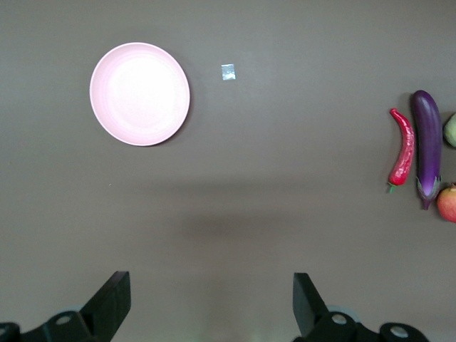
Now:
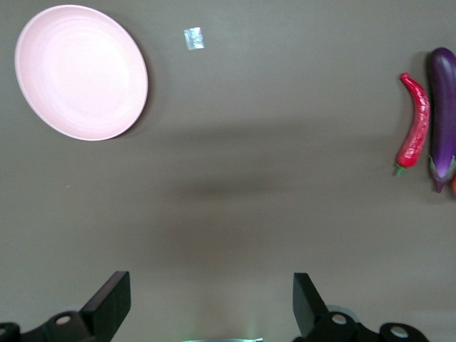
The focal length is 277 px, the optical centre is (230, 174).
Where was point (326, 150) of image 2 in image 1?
[330, 167]
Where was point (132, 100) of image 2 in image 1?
[175, 115]
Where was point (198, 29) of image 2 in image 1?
[232, 65]
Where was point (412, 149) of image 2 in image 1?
[401, 170]
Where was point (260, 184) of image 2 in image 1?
[273, 193]
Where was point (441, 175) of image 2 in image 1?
[427, 194]
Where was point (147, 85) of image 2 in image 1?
[188, 106]
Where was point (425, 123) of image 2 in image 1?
[411, 148]
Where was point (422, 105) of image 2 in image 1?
[408, 133]
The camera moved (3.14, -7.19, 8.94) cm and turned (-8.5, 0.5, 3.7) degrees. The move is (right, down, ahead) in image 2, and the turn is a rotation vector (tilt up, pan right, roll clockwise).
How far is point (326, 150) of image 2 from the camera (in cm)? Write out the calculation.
In image 1: (330, 167)
Lens distortion: small
Corrected for the turn = (330, 167) rotated by (8.5, -0.5, -3.7) degrees = (327, 119)
Disparity in y = 119 - 150 = -31 px
Pixels from centre = 119 - 174 = -55 px
Depth = (focal length * move down - pixels from centre * move ahead) / disparity = (277 * (-7.19) - (-55) * 8.94) / (-31) = (-1991.63 - (-491.7)) / (-31) = -1499.93 / (-31) = 48.4 cm
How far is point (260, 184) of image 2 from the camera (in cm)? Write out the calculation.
In image 1: (273, 193)
Lens distortion: small
Corrected for the turn = (273, 193) rotated by (8.5, -0.5, -3.7) degrees = (270, 149)
Disparity in y = 149 - 184 = -35 px
Pixels from centre = 149 - 174 = -25 px
Depth = (focal length * move down - pixels from centre * move ahead) / disparity = (277 * (-7.19) - (-25) * 8.94) / (-35) = (-1991.63 - (-223.5)) / (-35) = -1768.13 / (-35) = 50.5 cm
